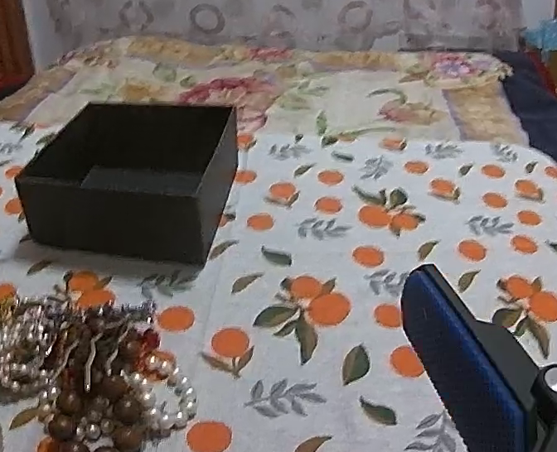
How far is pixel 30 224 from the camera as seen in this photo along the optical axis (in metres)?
0.326

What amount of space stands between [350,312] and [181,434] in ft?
0.392

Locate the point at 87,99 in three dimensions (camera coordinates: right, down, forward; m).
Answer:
(-0.471, -0.306, 1.172)

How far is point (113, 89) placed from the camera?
123.6 centimetres

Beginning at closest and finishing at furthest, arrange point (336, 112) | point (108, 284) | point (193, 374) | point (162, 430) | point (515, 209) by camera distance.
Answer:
1. point (162, 430)
2. point (193, 374)
3. point (108, 284)
4. point (515, 209)
5. point (336, 112)

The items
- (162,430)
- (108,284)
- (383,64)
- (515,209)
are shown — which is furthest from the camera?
(383,64)

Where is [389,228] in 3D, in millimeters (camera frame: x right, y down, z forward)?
(79, 3, 359)

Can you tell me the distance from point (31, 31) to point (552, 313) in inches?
96.56

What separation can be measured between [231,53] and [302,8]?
2.515 ft

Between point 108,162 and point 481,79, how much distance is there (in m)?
1.163

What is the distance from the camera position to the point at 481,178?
40.6cm

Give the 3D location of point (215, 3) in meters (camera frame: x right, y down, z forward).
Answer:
(-0.260, -0.970, 2.077)

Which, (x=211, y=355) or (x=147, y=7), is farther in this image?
(x=147, y=7)

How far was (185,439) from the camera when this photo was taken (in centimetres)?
22.9

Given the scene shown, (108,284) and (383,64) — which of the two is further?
(383,64)

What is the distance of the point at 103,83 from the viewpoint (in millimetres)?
1245

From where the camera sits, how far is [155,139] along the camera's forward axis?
1.346ft

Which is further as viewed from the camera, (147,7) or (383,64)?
(147,7)

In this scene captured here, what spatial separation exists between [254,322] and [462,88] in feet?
3.793

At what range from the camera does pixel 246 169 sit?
16.67 inches

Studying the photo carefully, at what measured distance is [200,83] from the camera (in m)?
1.342

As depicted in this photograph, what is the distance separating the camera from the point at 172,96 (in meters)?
1.281

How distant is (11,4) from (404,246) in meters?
1.431
